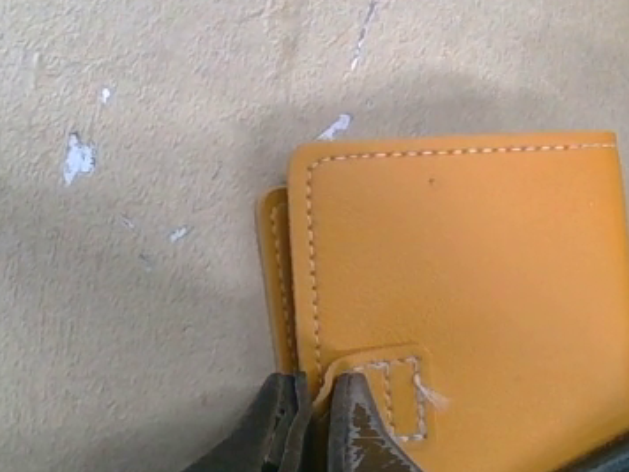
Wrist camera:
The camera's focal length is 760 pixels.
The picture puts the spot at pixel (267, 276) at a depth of sixteen centimetres.
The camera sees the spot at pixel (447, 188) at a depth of fifteen centimetres.
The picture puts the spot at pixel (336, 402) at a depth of twelve centimetres.
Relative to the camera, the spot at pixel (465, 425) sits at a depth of fifteen centimetres.
